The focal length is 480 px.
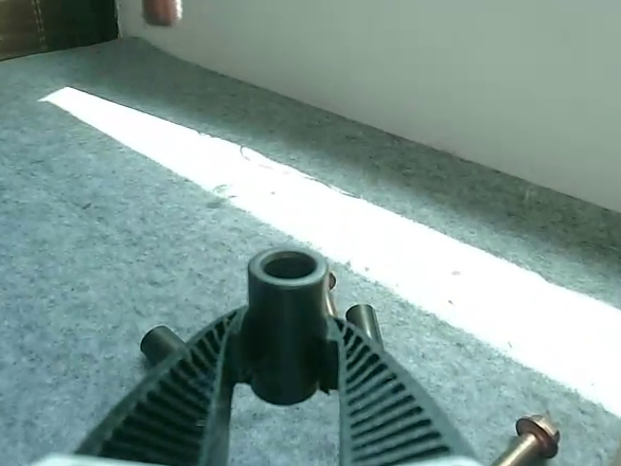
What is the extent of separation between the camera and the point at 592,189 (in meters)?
0.422

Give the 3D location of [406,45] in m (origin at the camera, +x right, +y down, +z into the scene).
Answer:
(0.093, -0.182, 0.465)

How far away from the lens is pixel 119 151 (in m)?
0.434

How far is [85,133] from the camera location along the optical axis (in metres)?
0.456

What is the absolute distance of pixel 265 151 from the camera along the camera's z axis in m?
0.455

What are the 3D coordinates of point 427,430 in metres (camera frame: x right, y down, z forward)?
(0.021, 0.035, 0.085)

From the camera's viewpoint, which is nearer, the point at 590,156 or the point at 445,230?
the point at 445,230

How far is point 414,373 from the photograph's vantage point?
0.261 m

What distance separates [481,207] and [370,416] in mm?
349

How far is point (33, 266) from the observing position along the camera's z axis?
305 millimetres

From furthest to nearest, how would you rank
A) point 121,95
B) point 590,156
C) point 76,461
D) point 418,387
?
point 121,95 → point 590,156 → point 418,387 → point 76,461

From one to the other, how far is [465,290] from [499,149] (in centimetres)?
19.6

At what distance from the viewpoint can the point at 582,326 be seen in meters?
0.301

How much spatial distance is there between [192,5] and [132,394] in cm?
62.0

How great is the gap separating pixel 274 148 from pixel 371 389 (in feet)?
1.271

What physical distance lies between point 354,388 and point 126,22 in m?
0.742

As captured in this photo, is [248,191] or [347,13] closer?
[248,191]

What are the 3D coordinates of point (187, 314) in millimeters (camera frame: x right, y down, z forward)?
(-73, 48, 282)

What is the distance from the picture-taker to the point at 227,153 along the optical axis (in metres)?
0.448

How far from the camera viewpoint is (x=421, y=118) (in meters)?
0.489

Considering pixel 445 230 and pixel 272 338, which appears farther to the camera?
pixel 445 230

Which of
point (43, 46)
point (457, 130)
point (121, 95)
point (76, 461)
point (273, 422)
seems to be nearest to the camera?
point (76, 461)

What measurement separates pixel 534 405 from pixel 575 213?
0.220 m
